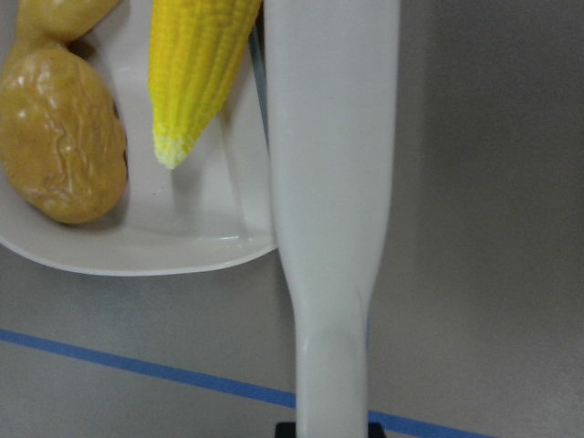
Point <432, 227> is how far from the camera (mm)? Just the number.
209
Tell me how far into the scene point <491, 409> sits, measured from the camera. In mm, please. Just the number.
216
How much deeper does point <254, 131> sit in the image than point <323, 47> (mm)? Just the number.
108
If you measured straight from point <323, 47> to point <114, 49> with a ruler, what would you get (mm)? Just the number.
175
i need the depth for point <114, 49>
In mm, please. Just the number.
244
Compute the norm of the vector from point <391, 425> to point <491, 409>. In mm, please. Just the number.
53
